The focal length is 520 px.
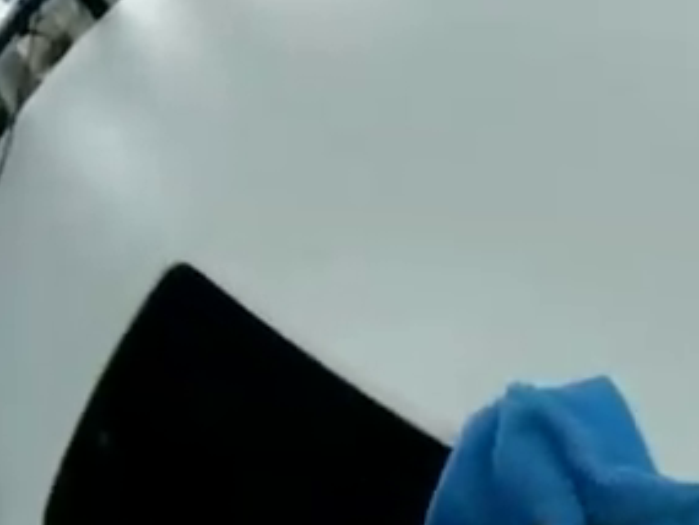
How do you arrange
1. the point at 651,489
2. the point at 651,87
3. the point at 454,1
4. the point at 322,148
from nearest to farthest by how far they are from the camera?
the point at 651,489
the point at 651,87
the point at 322,148
the point at 454,1

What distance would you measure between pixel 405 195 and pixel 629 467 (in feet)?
0.428

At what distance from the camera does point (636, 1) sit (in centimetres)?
21.0

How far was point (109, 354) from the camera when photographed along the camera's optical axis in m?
0.238

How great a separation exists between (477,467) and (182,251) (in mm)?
176

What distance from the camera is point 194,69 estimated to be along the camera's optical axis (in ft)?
1.126

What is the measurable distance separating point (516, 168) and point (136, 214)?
0.211 meters

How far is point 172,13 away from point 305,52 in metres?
0.248

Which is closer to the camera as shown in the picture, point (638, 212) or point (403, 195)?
point (638, 212)

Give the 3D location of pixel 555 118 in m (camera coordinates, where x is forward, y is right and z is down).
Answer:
(0.189, 0.079, -0.059)

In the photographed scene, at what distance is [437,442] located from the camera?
0.142 m

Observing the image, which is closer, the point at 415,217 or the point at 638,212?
the point at 638,212

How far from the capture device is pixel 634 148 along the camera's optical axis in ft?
0.551

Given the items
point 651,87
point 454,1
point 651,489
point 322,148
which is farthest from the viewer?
point 454,1

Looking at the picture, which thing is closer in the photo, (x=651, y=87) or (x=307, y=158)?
(x=651, y=87)

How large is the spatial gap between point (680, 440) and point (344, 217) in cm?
14.7

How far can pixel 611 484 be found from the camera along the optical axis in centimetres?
9.7

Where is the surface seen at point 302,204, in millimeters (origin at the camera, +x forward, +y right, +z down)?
(222, -21, -24)

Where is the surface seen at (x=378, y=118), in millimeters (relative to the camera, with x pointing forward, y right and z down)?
(230, 11, -64)

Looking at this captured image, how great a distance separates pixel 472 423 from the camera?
13.2 centimetres

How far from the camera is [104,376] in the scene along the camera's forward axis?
224mm

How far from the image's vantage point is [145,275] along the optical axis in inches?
9.84

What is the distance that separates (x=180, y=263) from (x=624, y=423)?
0.194 metres
